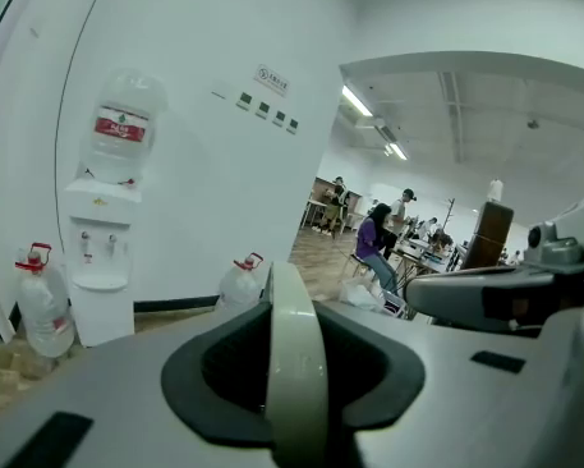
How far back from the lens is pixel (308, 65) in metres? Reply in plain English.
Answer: It's about 1.038 meters away.
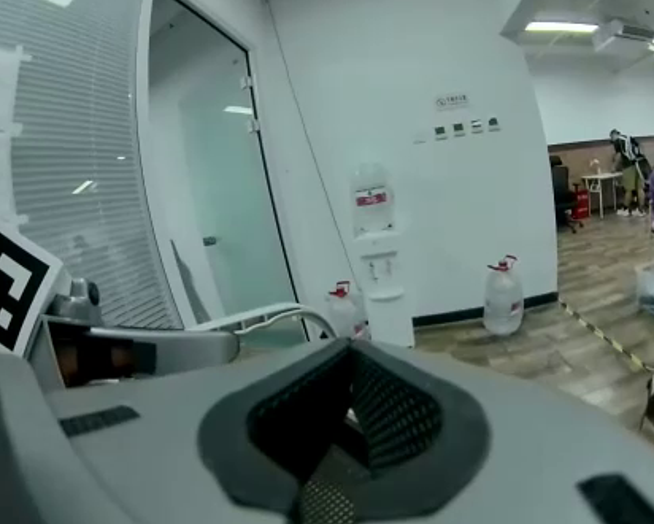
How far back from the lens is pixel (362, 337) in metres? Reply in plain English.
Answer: It's about 1.637 meters away.
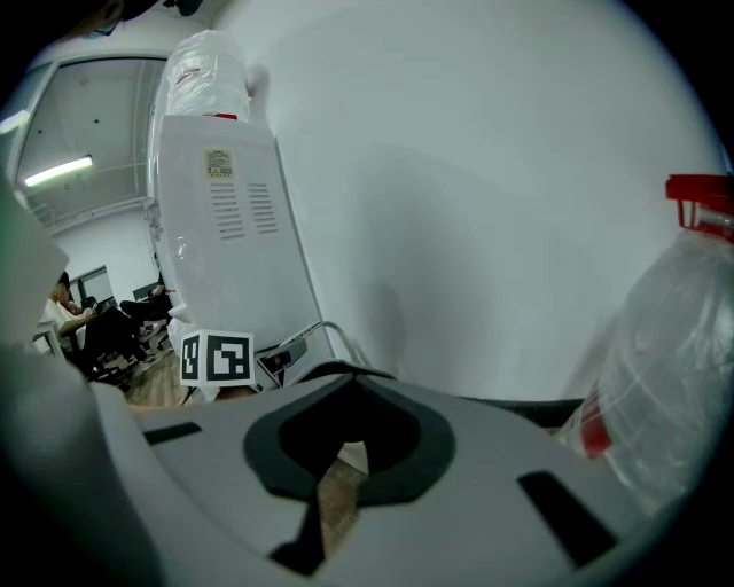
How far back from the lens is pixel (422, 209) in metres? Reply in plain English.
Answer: It's about 0.247 meters away.
